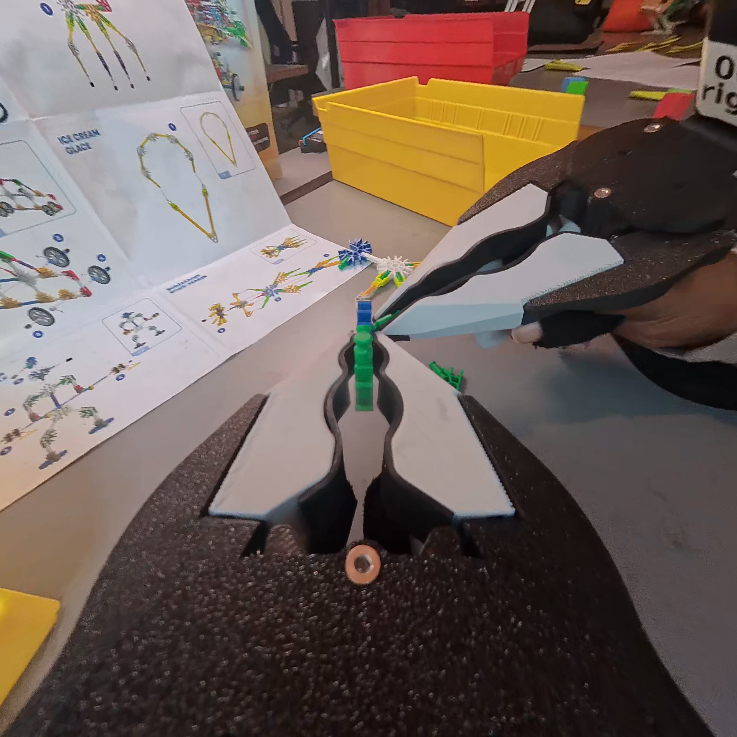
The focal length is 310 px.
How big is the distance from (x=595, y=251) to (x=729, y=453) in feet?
0.57

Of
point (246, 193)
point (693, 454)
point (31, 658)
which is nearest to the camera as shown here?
point (31, 658)

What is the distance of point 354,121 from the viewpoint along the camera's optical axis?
0.40 meters

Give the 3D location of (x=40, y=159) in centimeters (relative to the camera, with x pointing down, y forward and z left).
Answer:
(-16.5, 24.3, 25.8)

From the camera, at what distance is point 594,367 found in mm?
238

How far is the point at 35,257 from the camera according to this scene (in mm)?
261

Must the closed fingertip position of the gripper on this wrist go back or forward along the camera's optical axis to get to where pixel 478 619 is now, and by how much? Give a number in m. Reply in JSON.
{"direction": "back", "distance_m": 0.107}

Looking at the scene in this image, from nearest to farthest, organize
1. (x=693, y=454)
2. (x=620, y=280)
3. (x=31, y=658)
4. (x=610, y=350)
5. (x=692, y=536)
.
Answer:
(x=620, y=280), (x=31, y=658), (x=692, y=536), (x=693, y=454), (x=610, y=350)

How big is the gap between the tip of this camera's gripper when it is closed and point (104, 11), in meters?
0.37

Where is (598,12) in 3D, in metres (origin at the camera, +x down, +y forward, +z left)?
(-1.199, 1.041, -0.775)

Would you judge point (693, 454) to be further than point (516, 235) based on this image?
Yes

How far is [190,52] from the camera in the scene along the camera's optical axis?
307mm

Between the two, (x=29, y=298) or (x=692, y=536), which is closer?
(x=692, y=536)

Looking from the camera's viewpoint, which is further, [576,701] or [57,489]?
[57,489]

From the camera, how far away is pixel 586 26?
1032mm

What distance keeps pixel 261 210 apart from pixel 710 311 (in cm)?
41.1

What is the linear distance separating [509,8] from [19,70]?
38.44 inches

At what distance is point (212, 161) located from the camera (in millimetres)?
334

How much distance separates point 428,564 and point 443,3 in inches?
154.73

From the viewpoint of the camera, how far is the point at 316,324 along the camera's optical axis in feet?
0.93

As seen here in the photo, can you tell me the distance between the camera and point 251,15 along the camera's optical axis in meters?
0.37

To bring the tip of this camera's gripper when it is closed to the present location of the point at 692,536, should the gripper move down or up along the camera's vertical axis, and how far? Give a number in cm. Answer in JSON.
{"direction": "down", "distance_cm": 10.2}

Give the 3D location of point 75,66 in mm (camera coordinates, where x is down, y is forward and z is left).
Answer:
(-240, 246, 233)

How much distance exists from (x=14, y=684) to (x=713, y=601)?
311mm

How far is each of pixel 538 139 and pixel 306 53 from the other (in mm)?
3503

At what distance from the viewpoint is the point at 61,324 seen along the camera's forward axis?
285mm

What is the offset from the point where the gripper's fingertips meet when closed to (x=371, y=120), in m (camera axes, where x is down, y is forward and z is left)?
(-0.287, 0.224, -0.004)
